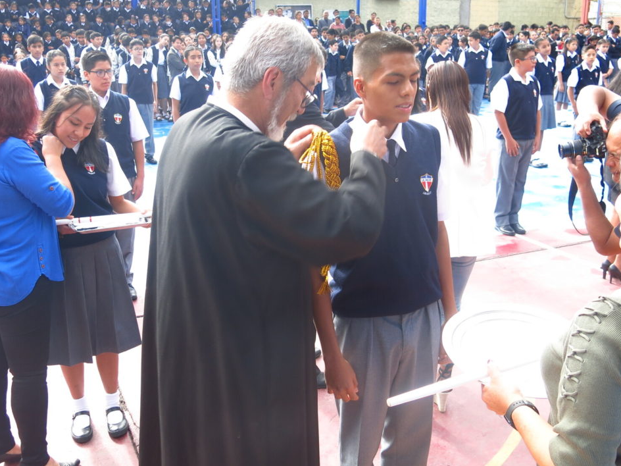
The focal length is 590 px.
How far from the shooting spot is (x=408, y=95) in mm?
2065

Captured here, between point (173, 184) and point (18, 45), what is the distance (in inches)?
541

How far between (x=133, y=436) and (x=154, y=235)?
178cm

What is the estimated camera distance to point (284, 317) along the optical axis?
152 cm

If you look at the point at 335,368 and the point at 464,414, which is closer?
the point at 335,368

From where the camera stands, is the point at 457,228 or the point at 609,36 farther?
the point at 609,36

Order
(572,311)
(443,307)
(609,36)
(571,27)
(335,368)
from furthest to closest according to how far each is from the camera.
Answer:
1. (571,27)
2. (609,36)
3. (572,311)
4. (443,307)
5. (335,368)

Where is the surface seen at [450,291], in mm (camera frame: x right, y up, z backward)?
(534, -223, -2285)

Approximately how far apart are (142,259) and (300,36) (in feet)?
14.1

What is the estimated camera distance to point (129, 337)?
294cm

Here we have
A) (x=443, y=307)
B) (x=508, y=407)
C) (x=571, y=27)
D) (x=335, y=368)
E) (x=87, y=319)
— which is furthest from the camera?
(x=571, y=27)

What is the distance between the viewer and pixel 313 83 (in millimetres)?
1585

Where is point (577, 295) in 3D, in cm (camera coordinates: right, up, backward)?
(203, -48, -460)

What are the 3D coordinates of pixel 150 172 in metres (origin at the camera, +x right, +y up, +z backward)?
(-2.31, 0.88, -8.47)

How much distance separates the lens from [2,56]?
1345 centimetres

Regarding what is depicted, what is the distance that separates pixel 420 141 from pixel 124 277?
1635 mm

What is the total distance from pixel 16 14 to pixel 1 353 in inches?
661

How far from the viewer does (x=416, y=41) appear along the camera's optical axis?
51.7ft

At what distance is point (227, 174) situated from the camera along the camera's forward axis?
54.5 inches

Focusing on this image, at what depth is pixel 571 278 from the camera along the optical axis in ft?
16.2

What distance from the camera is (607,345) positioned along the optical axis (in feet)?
3.43

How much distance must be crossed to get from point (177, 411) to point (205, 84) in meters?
6.84

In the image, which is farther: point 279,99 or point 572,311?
point 572,311
